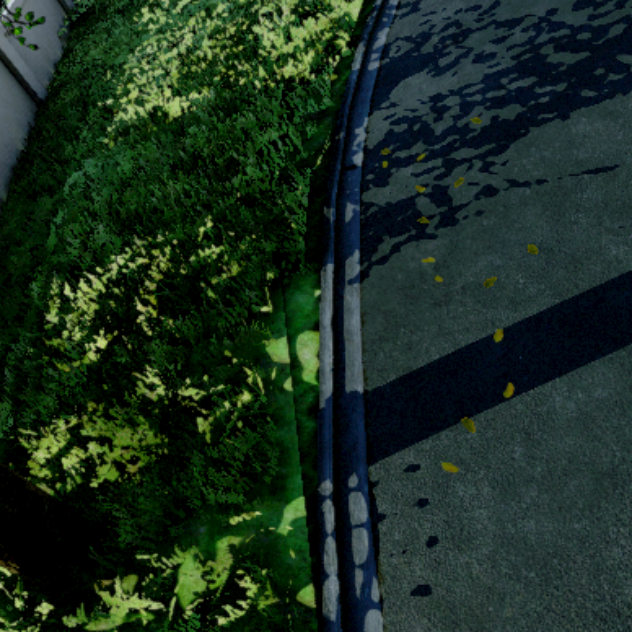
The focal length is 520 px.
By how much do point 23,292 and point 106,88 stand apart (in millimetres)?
4098

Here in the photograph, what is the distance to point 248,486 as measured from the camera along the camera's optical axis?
11.4ft

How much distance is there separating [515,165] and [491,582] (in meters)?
3.19

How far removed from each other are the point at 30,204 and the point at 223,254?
3.81 m

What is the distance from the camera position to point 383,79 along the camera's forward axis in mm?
5960

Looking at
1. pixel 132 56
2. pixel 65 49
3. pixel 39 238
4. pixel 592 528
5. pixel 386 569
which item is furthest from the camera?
pixel 65 49

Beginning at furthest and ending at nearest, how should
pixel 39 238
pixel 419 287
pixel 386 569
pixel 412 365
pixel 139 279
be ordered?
pixel 39 238, pixel 139 279, pixel 419 287, pixel 412 365, pixel 386 569

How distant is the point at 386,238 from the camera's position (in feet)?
14.7

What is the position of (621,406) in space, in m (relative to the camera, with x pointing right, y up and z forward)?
(1.68, -0.52, 3.07)

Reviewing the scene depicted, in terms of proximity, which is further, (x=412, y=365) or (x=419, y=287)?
(x=419, y=287)

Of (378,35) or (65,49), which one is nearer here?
(378,35)

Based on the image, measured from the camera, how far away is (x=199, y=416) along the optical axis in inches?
153

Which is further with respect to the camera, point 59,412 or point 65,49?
point 65,49

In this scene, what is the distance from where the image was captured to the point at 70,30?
11.3 metres

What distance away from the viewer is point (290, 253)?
4635mm

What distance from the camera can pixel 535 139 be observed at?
458 cm

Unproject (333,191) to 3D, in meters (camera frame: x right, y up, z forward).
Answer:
(0.13, 1.15, 5.01)

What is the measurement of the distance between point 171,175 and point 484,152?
3492 millimetres

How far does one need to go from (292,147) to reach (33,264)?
3.41 m

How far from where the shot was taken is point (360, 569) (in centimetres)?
296

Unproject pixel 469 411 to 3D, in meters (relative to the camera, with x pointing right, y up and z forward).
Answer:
(0.94, -0.60, 3.33)

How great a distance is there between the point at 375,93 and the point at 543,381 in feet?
12.6

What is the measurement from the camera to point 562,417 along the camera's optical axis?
10.3 feet
